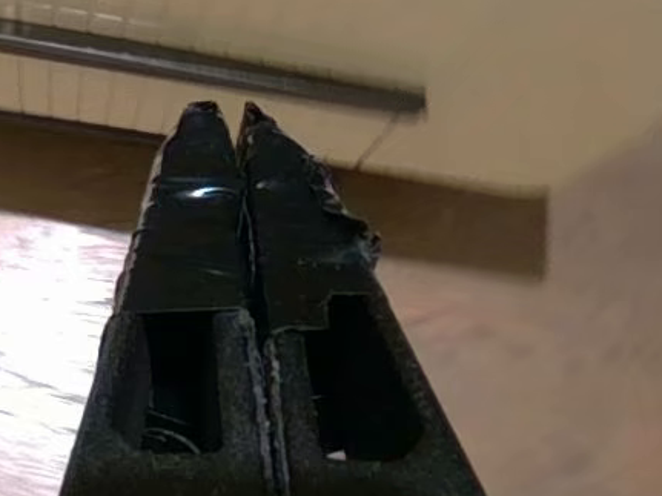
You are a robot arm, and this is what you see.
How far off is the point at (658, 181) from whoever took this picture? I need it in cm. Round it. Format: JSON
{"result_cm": 98}
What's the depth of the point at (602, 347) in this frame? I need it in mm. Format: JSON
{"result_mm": 925}
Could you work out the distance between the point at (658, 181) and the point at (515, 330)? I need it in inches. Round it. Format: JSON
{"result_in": 8}
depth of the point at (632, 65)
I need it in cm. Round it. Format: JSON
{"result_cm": 57}
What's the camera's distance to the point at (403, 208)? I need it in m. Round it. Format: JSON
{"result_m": 0.90}
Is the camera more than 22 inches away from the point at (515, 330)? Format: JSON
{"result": true}
